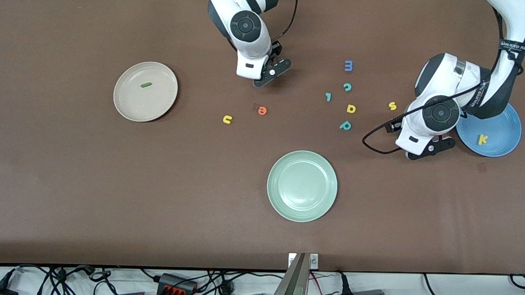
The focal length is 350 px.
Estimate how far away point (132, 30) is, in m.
1.200
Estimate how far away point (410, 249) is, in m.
0.976
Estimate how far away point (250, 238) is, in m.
0.985
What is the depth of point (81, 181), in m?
1.034
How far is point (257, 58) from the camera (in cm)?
91.4
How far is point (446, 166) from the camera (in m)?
1.043
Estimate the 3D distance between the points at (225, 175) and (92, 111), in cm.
47.4
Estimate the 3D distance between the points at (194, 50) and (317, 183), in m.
0.590
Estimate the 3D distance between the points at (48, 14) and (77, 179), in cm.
59.9
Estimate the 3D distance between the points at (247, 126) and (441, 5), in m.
0.777
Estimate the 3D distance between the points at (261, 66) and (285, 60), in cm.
7.6
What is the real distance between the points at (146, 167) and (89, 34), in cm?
51.6
